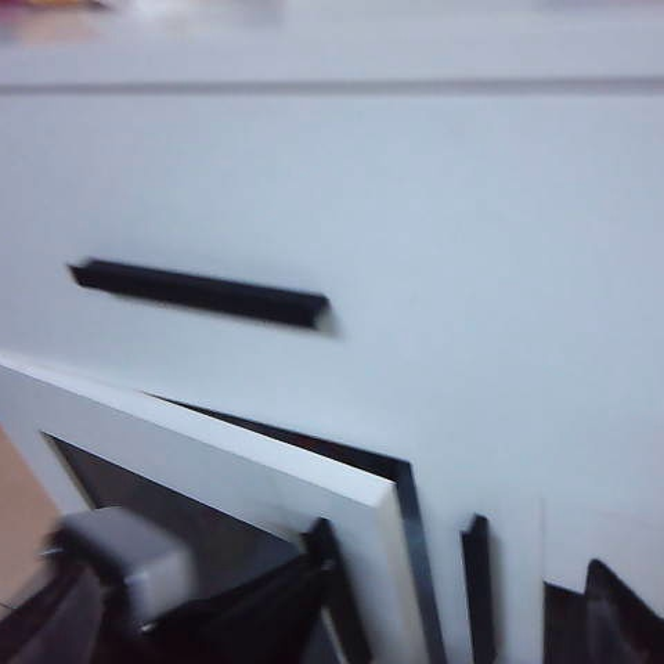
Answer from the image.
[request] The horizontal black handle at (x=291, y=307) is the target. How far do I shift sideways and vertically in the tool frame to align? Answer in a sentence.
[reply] The in-plane displacement from the gripper axis to the horizontal black handle at (x=291, y=307) amounts to 4 cm left and 5 cm down.
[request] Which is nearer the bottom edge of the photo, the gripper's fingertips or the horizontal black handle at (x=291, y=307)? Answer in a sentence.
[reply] The gripper's fingertips are nearer the bottom of the photo than the horizontal black handle at (x=291, y=307).
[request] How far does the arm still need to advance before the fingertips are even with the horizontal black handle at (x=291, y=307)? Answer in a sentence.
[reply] The forward distance from the fingertips along the gripper's axis to the horizontal black handle at (x=291, y=307) is 17 cm.
